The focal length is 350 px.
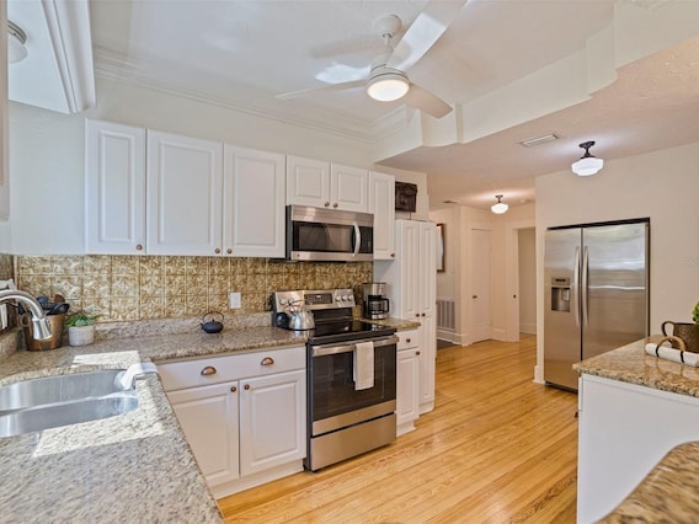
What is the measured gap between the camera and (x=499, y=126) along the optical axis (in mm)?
2734

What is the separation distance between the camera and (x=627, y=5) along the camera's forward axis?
1846 millimetres

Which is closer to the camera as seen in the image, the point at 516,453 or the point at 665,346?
the point at 665,346

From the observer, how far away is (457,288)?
20.5 ft

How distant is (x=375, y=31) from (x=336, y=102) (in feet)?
2.94

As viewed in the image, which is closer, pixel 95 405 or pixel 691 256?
pixel 95 405

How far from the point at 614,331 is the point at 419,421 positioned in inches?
84.7

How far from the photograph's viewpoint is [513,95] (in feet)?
8.60

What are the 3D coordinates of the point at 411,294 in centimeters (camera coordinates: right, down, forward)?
(57, 30, 328)

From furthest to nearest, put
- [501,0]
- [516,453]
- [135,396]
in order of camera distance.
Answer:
[516,453]
[501,0]
[135,396]

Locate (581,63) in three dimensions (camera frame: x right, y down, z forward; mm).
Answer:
(1427, -1228, 2243)

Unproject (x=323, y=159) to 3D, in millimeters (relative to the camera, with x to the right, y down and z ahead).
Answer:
(-245, -924, 3162)

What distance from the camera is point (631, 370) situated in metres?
1.60

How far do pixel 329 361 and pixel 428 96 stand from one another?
5.72 feet

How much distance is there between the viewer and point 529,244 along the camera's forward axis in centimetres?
733

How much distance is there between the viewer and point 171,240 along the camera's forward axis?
7.24 feet

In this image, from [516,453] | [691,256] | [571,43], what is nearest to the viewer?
[571,43]

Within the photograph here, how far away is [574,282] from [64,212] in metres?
4.52

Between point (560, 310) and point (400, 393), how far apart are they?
223cm

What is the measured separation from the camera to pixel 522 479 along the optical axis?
2357 millimetres

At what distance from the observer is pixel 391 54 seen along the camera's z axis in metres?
1.77

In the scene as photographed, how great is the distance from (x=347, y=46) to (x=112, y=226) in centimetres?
177

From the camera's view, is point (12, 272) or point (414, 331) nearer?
point (12, 272)
